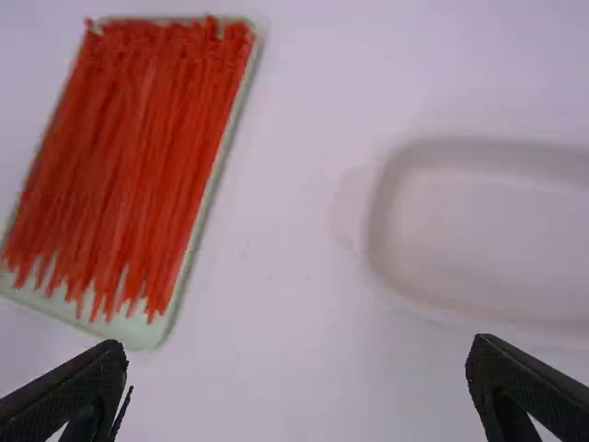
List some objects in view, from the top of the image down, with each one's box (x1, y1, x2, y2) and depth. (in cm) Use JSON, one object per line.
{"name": "white plastic tray", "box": [0, 16, 262, 351], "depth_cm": 35.6}
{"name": "white plastic tray", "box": [335, 136, 589, 348], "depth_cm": 28.3}

